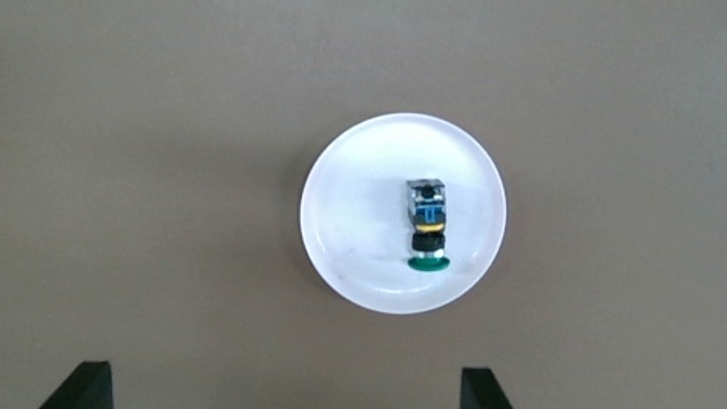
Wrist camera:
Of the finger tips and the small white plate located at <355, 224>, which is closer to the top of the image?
the small white plate located at <355, 224>

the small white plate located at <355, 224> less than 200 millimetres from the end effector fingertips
no

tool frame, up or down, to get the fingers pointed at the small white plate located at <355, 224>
down

